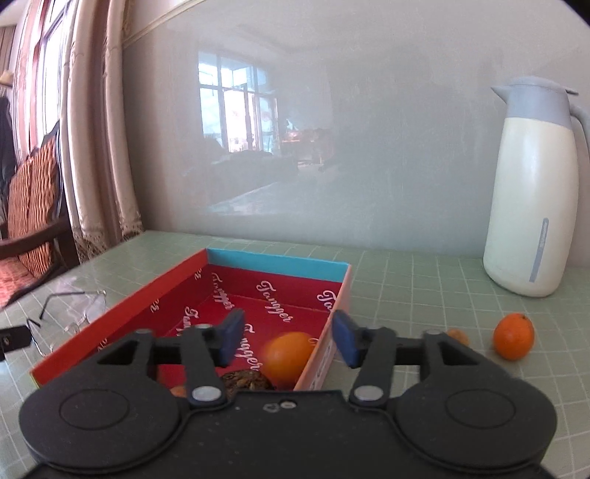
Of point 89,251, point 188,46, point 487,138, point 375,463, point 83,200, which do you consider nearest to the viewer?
point 375,463

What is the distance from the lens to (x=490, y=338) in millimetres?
204

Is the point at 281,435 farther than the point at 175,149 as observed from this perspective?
No

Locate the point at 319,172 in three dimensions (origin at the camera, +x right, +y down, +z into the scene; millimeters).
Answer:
(52, -131, 449)

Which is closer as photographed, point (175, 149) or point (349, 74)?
point (349, 74)

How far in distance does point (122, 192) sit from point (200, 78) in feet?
1.08

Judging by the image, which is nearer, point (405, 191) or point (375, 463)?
point (375, 463)

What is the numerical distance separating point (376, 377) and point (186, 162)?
0.60 metres

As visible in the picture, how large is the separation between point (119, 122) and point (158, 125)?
0.11 meters

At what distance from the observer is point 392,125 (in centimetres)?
36.9

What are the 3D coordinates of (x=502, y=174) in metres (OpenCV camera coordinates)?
(0.259, -0.093, 0.250)

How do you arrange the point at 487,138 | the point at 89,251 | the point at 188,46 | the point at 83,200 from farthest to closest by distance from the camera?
the point at 89,251 → the point at 83,200 → the point at 188,46 → the point at 487,138

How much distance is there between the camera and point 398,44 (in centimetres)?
31.0

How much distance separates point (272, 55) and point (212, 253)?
364mm

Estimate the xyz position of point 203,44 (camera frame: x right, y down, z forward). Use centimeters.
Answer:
(-17.6, -42.9, 43.5)

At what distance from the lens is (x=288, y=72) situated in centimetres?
40.2

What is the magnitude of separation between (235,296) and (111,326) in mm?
153

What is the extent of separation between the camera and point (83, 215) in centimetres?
54.2

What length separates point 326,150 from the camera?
429mm

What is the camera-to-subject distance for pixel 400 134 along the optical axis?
14.57 inches

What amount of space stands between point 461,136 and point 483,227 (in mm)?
146

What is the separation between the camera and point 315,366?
149 millimetres

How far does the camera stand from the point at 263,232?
538 mm
